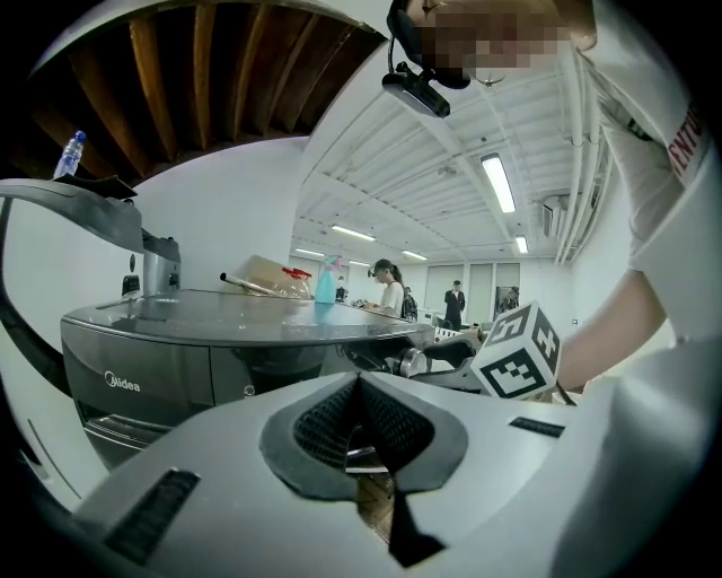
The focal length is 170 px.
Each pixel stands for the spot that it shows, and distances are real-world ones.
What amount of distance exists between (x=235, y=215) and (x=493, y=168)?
8.277ft

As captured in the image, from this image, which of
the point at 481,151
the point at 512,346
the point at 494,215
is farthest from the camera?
the point at 494,215

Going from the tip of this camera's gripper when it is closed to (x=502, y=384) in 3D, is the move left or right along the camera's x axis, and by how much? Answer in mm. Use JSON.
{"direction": "right", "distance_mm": 129}

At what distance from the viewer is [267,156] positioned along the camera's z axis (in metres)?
1.312

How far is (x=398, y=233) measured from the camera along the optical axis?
435.9cm

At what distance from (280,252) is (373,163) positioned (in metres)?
1.742

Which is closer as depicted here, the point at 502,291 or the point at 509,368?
the point at 509,368

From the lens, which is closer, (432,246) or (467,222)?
(467,222)

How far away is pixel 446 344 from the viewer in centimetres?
26.3

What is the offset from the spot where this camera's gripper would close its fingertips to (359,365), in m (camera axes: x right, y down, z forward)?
(-0.009, 0.047, 0.102)

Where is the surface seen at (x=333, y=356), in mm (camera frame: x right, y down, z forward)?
(-31, 79, 190)

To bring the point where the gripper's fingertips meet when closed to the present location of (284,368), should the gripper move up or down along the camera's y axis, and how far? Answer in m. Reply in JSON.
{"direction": "down", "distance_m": 0.029}

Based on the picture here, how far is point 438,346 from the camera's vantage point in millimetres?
274

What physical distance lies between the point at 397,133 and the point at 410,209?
74.60 inches

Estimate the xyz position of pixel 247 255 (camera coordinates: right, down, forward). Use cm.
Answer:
(-101.5, -30.0, 136.8)

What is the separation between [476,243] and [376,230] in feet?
9.569

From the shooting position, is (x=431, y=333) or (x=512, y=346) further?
(x=431, y=333)

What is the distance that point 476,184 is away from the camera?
1760mm

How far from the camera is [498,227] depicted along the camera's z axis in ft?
10.197

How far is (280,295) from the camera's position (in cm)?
94.3

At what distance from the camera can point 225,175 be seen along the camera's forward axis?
42.98 inches

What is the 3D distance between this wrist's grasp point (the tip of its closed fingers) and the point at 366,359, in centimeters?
11.7

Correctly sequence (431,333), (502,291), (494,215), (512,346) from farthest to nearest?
(502,291) → (494,215) → (431,333) → (512,346)

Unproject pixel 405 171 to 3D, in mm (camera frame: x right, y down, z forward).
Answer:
(658, -1700, 2129)

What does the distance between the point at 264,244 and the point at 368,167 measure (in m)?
1.805

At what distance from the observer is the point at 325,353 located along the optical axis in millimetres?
185

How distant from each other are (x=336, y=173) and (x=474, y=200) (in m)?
2.374
